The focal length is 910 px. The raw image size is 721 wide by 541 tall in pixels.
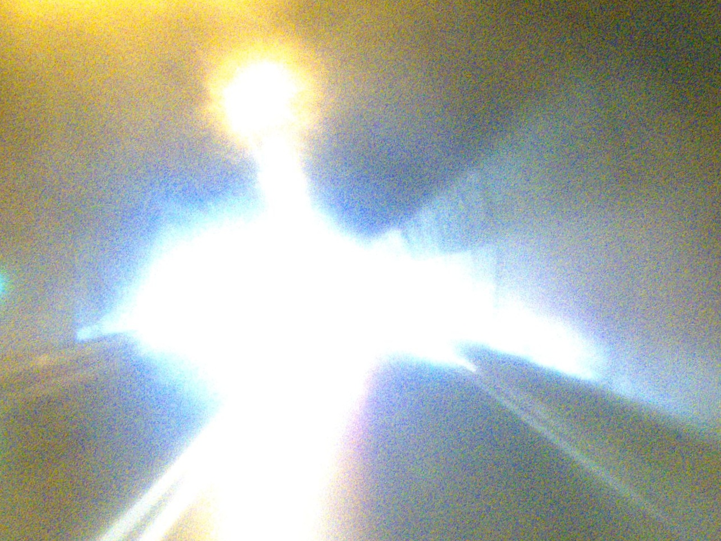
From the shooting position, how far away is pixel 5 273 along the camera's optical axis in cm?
1782

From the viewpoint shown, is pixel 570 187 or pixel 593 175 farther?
pixel 570 187

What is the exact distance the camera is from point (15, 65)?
15.3 m

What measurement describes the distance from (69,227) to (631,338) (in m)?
14.4

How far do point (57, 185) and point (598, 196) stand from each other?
12.0m

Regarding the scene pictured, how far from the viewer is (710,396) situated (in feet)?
30.6

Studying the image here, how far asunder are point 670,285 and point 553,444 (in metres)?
2.79

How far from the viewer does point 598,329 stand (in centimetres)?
1400

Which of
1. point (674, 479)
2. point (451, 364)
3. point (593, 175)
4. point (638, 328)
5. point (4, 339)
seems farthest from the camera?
point (451, 364)

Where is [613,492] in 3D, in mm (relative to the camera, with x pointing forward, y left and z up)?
(7165, -2015, -1689)

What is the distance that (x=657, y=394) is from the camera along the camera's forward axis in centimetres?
1057

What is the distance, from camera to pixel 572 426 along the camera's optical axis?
9.47 metres

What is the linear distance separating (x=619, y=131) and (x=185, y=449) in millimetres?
7563

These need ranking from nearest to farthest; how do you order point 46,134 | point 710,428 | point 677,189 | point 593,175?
1. point 710,428
2. point 677,189
3. point 593,175
4. point 46,134

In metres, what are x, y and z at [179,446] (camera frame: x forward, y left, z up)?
(8.29, 1.63, -1.52)

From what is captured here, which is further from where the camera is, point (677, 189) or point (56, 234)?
point (56, 234)

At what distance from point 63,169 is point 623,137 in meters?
12.4

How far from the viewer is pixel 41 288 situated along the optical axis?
64.5ft

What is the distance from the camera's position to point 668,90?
34.9ft

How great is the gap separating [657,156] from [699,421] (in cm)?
342

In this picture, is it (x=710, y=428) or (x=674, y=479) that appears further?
(x=710, y=428)

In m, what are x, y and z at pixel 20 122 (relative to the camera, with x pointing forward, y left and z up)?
(16.99, 6.24, 2.60)

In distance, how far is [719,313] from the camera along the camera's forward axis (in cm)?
945
